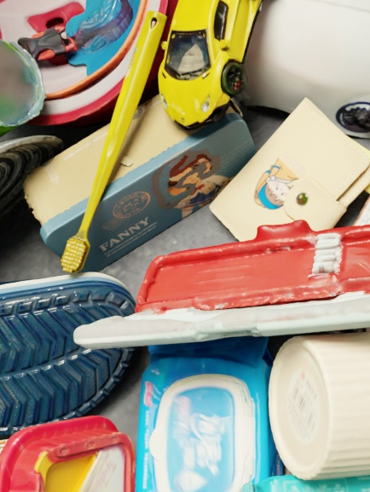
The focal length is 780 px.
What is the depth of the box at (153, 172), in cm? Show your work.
Edges: (41, 236), (240, 113)
Physical size ~ 17.8 cm
Size in pixels = sqrt((240 - 41)**2 + (236 - 113)**2) = 234 px
Distance from the camera = focal length * physical size / size in pixels = 780 * 17.8 / 234 = 59.3 cm
